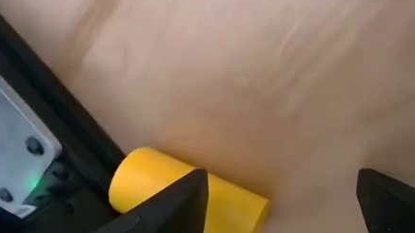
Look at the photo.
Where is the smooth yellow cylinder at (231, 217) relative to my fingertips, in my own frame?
0.7 inches to the left, 0.6 inches down, 0.1 inches forward
